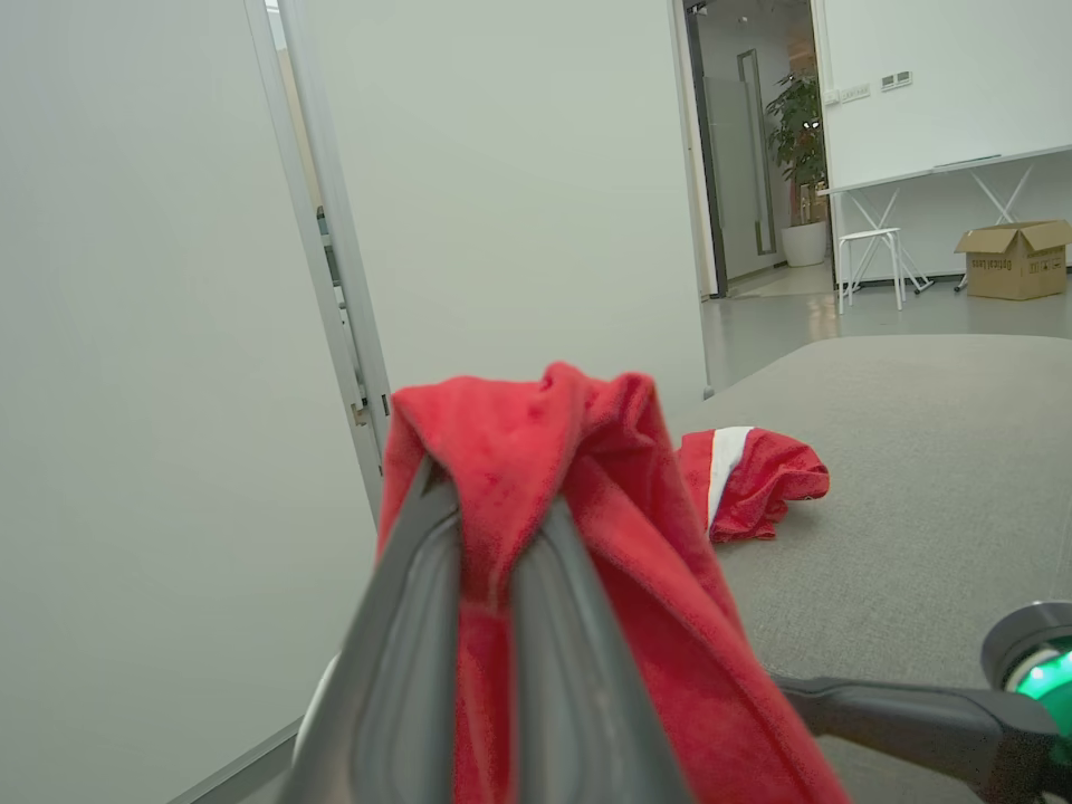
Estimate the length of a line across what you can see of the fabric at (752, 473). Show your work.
Physical span ≈ 10.7 cm
Opposite edges: (750, 427), (756, 537)
Span in the image = √((756 − 750)² + (537 − 427)²) = 110 px
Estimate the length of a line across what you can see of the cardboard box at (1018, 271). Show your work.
Physical span ≈ 38.2 cm
Opposite edges: (1015, 222), (1020, 299)
Span in the image = √((1020 − 1015)² + (299 − 222)²) = 77 px
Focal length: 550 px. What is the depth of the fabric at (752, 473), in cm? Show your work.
Depth = focal length × physical span / span in the image = 550 × 10.7 / 110 = 53.5 cm
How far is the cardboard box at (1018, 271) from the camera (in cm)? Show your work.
Depth = focal length × physical span / span in the image = 550 × 38.2 / 77 = 272.9 cm
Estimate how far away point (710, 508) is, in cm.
50.2
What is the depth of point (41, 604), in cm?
60.6
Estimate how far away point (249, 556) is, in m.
0.75
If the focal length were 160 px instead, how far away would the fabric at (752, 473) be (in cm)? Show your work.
Depth = focal length × physical span / span in the image = 160 × 10.7 / 110 = 15.6 cm
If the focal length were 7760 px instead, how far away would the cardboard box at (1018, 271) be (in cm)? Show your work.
Depth = focal length × physical span / span in the image = 7760 × 38.2 / 77 = 3849.8 cm
